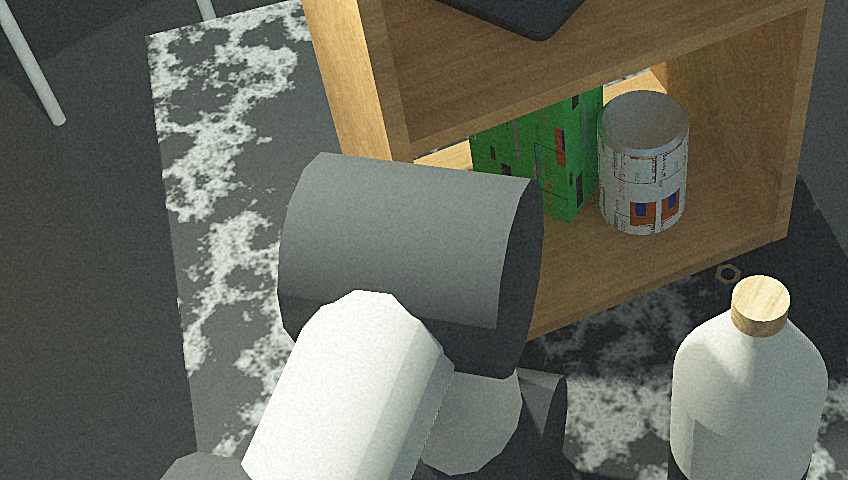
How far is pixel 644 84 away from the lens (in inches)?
46.39

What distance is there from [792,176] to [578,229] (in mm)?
187

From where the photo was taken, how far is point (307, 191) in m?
0.63

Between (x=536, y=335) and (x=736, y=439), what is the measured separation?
345 millimetres

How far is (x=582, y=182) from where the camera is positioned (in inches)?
42.25

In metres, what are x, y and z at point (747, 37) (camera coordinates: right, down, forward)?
(0.252, -0.157, 0.962)

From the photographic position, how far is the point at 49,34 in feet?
9.02

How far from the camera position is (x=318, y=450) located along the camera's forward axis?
1.928 feet

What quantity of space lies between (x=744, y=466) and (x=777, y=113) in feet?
1.13

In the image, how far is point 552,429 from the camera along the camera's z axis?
0.83m

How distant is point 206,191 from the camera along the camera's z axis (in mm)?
1185

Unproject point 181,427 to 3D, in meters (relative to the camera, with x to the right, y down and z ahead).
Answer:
(-0.407, 0.315, 2.077)

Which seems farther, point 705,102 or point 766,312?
point 705,102

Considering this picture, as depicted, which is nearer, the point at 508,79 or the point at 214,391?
the point at 508,79

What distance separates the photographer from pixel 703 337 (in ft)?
2.33

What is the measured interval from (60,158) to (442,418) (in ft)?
6.38

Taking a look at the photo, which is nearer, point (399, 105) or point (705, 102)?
point (399, 105)
